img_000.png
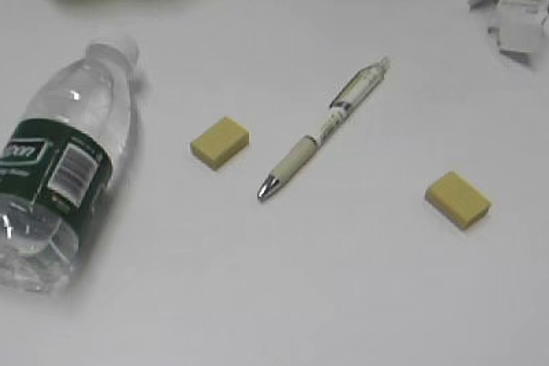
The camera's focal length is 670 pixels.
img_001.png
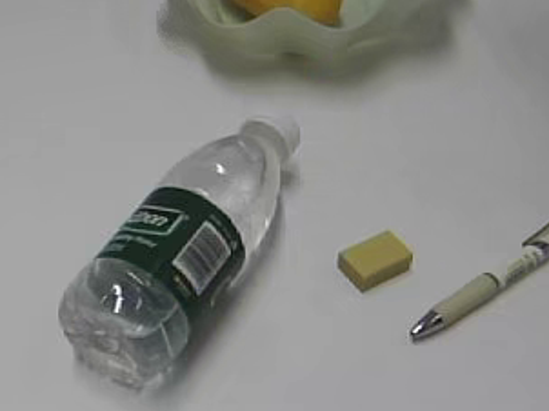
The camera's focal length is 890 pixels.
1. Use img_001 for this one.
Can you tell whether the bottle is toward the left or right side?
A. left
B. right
A.
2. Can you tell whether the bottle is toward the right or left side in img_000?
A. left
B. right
A.
